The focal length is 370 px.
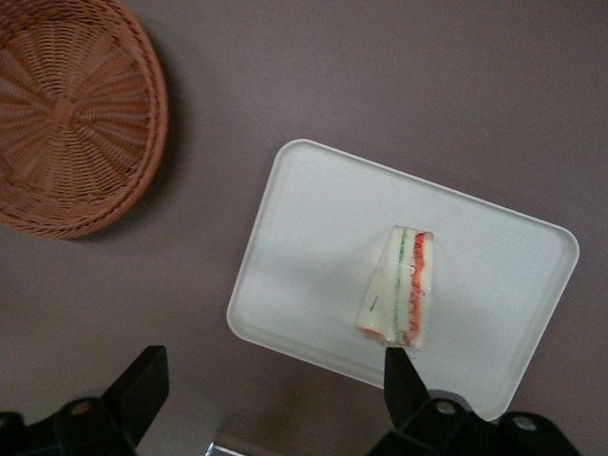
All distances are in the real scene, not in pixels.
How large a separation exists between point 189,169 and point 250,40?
170 mm

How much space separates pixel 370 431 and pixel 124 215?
432mm

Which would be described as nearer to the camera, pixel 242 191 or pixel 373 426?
pixel 242 191

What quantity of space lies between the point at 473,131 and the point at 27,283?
610 millimetres

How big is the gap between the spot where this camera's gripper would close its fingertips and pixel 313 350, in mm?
333

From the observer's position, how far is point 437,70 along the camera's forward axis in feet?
1.387

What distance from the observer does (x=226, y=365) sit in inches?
19.44

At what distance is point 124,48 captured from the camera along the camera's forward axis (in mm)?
427

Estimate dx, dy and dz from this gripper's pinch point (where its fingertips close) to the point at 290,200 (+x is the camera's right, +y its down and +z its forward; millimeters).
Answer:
(-8, -92, 291)

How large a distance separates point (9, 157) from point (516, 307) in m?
0.660

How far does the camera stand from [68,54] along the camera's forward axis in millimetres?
439

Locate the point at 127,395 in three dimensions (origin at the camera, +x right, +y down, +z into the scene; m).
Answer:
(-0.056, 0.051, 0.114)

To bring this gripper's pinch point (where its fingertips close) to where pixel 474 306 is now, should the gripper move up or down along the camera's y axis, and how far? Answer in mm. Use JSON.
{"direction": "down", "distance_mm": 39}

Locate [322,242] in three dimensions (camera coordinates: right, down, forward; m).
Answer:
(0.020, 0.012, 0.460)

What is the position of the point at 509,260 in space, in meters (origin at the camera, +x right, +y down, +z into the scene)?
(0.246, 0.034, 0.445)

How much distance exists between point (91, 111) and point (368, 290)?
402 mm

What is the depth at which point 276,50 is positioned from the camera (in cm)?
43.3

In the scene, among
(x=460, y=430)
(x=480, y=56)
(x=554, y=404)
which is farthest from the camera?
(x=554, y=404)

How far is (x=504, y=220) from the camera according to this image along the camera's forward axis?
439 millimetres

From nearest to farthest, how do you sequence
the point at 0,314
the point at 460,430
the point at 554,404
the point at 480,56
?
the point at 460,430, the point at 480,56, the point at 554,404, the point at 0,314

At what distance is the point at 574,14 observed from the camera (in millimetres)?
404

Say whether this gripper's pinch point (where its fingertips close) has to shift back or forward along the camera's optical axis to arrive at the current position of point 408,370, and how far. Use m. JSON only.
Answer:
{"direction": "back", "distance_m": 0.040}

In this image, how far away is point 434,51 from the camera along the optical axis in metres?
0.420

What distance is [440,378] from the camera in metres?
0.471

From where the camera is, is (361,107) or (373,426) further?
(373,426)

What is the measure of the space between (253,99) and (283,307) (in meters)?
0.261
